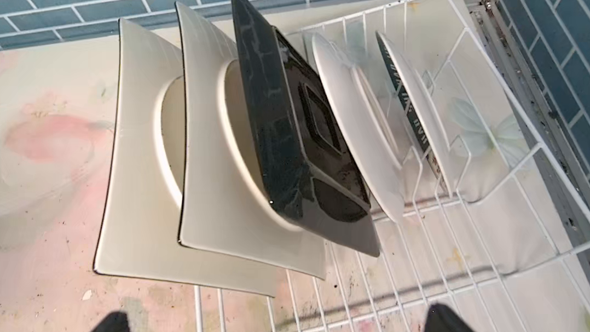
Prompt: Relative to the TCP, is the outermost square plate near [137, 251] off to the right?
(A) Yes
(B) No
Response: B

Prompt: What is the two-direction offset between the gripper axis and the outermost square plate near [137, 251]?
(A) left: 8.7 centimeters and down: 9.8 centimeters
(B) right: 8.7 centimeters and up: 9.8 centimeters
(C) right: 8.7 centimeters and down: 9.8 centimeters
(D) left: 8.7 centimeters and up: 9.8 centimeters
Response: A

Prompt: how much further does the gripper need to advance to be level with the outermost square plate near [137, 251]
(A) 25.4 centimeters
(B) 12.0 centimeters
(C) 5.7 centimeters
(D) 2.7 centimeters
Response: B

